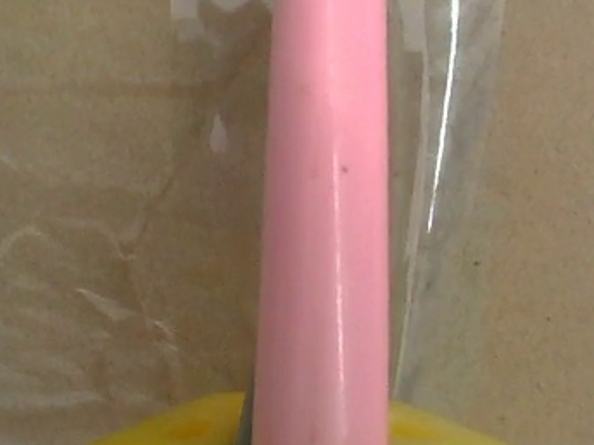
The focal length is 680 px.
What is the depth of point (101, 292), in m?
0.10
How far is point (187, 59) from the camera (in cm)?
8.9
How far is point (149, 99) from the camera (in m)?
0.09
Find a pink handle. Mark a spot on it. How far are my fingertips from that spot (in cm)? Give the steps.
Where the fingertips would meet: at (299, 432), depth ≈ 9.4 cm
Pink handle: at (322, 366), depth ≈ 6.0 cm
Forward = object depth − fingertip depth = 6.0 − 9.4 = -3.4 cm
Right of the fingertips ≈ 0.1 cm
Down from the fingertips ≈ -1.8 cm
Straight-line distance = √(forward² + right² + down²) = √((-3.4)² + 0.1² + (-1.8)²) = 3.8 cm
